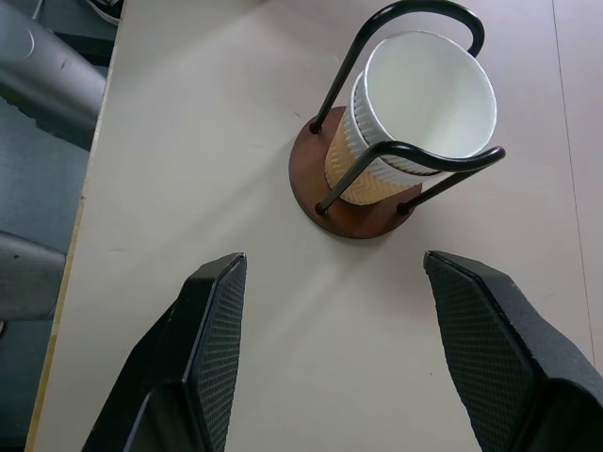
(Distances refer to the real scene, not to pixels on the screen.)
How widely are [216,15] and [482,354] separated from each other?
0.313 meters

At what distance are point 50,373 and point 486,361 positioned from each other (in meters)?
0.240

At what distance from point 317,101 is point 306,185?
3.09 inches

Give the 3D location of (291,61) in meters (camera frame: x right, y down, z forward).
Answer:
(-0.004, -0.135, 0.303)

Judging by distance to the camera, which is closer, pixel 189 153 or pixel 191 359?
pixel 191 359

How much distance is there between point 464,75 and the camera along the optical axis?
20.4 cm

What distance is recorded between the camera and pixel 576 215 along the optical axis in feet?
1.099

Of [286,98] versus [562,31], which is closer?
[286,98]

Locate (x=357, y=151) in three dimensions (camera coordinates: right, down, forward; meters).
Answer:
(0.033, -0.041, 0.203)

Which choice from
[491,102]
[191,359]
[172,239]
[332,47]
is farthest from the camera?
[332,47]

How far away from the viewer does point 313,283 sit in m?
0.262

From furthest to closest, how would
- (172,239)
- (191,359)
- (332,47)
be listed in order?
(332,47)
(172,239)
(191,359)

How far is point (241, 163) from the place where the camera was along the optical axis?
0.273 metres

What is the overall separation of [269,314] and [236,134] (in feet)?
0.439

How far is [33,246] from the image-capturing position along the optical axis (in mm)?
418

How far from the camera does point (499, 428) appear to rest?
0.068 m

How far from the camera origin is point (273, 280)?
25.7 centimetres

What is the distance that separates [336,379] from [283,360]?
3.9 cm

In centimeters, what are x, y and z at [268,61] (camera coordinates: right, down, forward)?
(-2.2, -13.2, 29.8)

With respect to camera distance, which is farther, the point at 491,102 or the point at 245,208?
the point at 245,208

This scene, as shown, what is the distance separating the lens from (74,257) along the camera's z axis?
9.17 inches

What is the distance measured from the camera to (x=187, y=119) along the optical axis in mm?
271

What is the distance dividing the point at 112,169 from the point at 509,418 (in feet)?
0.841
